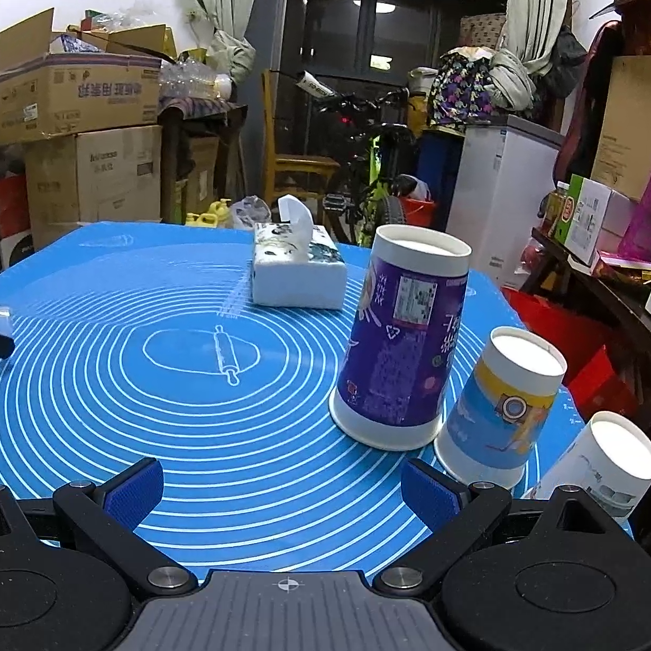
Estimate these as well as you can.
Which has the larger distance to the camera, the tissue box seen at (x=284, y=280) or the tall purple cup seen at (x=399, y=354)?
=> The tissue box.
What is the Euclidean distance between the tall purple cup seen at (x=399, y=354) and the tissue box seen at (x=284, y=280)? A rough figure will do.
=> 0.19 m.
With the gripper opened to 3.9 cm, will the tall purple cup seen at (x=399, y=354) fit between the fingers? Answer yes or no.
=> No.
